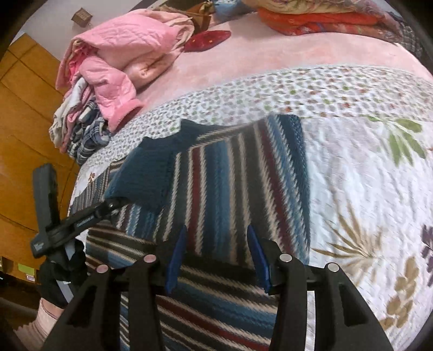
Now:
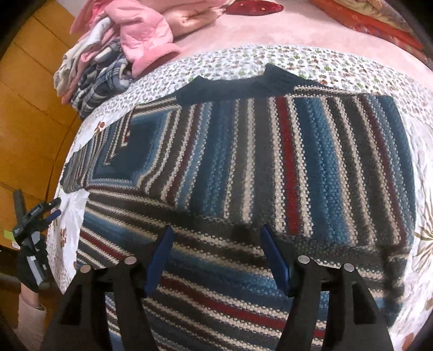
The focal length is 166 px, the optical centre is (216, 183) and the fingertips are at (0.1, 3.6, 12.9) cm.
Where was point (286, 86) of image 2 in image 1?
[192, 138]
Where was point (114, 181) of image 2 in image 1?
[106, 222]
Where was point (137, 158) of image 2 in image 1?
[118, 204]
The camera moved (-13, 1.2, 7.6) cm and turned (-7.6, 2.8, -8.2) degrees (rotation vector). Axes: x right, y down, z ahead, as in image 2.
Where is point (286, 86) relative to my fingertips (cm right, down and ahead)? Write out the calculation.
Match in image 1: (192, 138)
Lens distortion: too large to triangulate
Estimated depth ≈ 17.2 cm
Right of the camera ≈ 8.9 cm
Down from the camera ≈ -12.4 cm
From the fingertips = (right, down, depth) - fingertips = (8.9, -12.4, 17.2) - (0.1, 3.6, 12.9) = (8.8, -16.0, 4.3) cm
Between the fingers? no
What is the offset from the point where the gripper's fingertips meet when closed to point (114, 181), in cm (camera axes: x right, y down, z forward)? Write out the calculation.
Match in image 1: (106, 222)
Lens distortion: too large to triangulate
Estimated depth ≈ 23.9 cm
Right of the camera ≈ -17.0 cm
Down from the camera ≈ -0.3 cm
From the fingertips = (right, down, depth) - fingertips = (-17.0, -0.3, 23.9) - (0.1, 3.6, 12.9) = (-17.1, -3.9, 11.0) cm
Between the fingers? no
